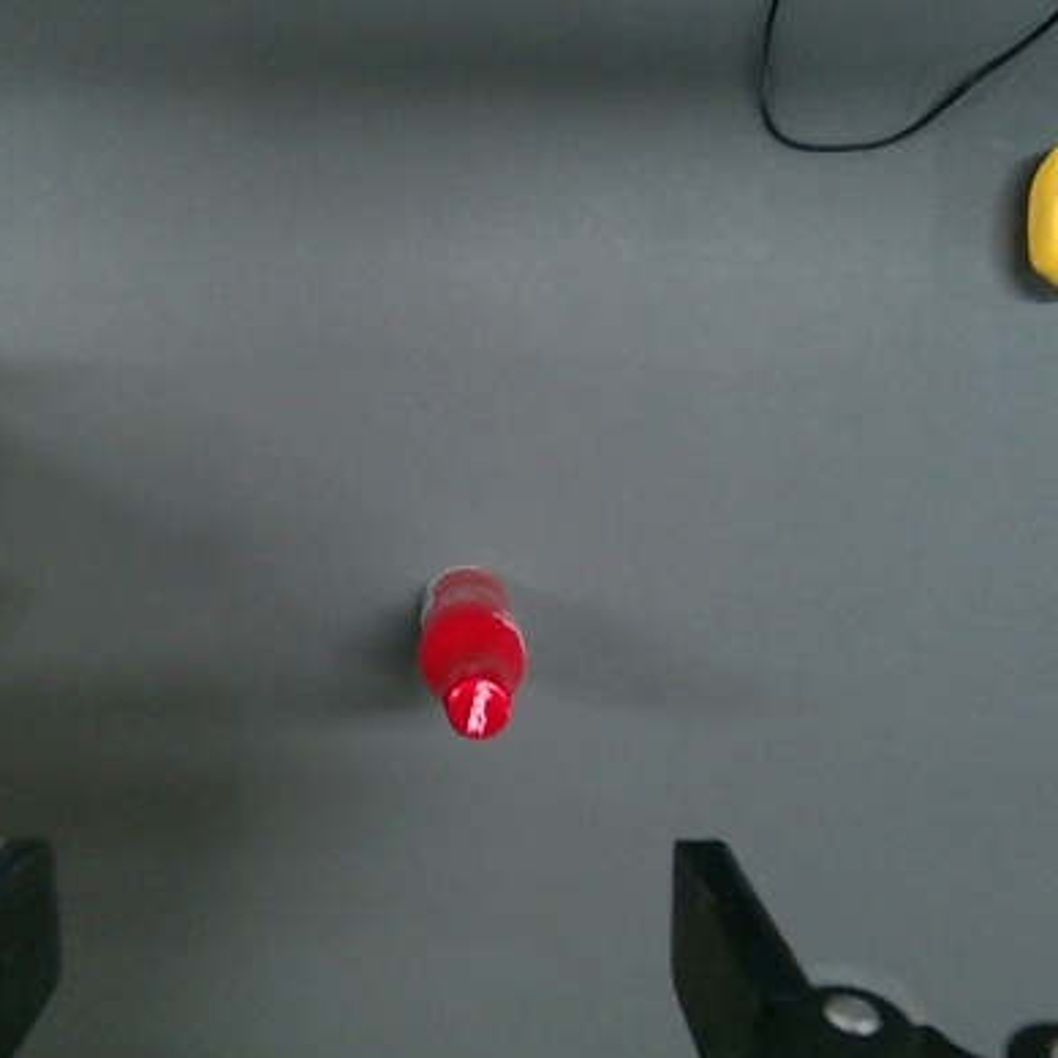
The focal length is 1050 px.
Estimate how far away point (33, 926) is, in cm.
13.6
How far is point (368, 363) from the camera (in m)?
0.603
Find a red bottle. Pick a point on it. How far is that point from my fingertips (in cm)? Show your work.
Where the fingertips would meet: pixel (353, 861), depth ≈ 15.5 cm
Red bottle: pixel (469, 648), depth ≈ 47.5 cm
Forward = object depth - fingertip depth = 47.5 - 15.5 = 32.0 cm
Right of the fingertips ≈ 3.2 cm
Down from the fingertips ≈ 1.4 cm
Total distance = √(forward² + right² + down²) = √(32.0² + 3.2² + 1.4²) = 32.2 cm
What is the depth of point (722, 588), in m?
0.618
